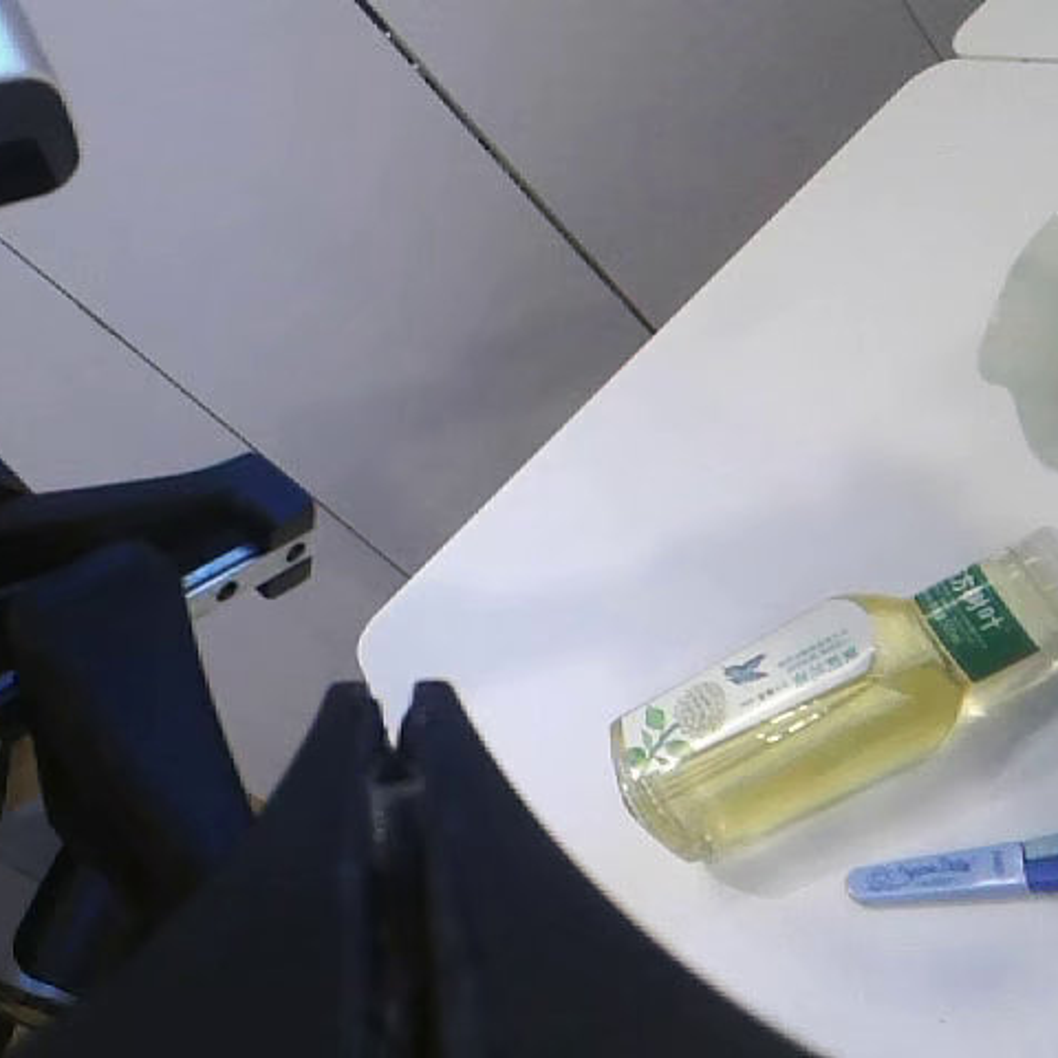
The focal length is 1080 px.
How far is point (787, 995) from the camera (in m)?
0.44
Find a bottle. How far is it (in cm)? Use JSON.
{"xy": [845, 682], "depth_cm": 45.4}
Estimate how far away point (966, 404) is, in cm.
58.0
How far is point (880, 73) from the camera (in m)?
1.32
